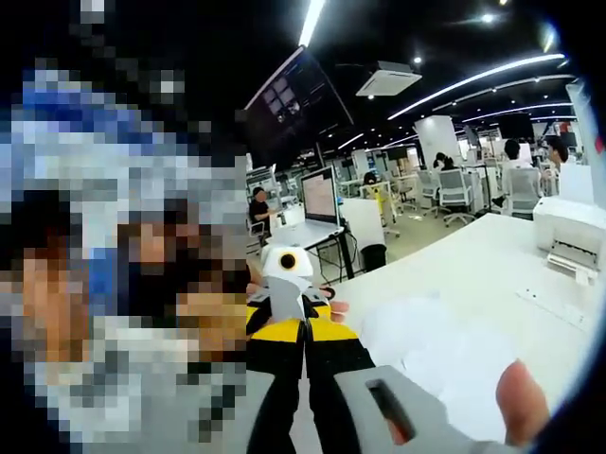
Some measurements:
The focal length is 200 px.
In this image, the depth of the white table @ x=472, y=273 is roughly 42 cm.
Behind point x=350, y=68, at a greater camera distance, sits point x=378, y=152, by 244 cm.
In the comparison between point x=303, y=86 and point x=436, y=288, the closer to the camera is point x=436, y=288.
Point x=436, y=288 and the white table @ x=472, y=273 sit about 14 cm from each other.
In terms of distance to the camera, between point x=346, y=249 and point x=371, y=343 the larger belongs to point x=346, y=249.
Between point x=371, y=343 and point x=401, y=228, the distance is 318 cm.
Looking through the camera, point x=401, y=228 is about 313 cm away.
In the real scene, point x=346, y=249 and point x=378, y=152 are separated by 468 cm, point to point.
